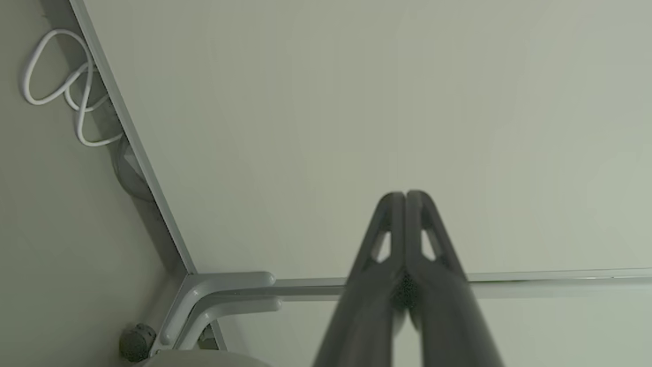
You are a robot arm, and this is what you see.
Q1. Depth to the surface at (475, 206), please. (in m)
A1. 0.787 meters

Q2. I'd like the distance from the camera to the surface at (604, 124). (in m)
A2. 0.648 meters

Q3. Okay, the surface at (509, 303) versus the surface at (14, 273): which one's closer to the camera?
A3. the surface at (14, 273)

Q4. Give me the range from the camera to the surface at (620, 5). (in m)
A4. 0.547 meters

Q5. What's the range from the camera to the surface at (475, 205) (m)?
A5. 0.784 meters

Q6. Tell me the distance from the camera to the surface at (103, 204). (in m)
A6. 0.855 meters

Q7. How far would I have to move to get from the surface at (103, 204) to the surface at (475, 205) in a straight line (m)?
A7. 0.672 meters

Q8. What distance is there between the surface at (475, 206) and the surface at (604, 124) (m)?
A8. 0.272 meters

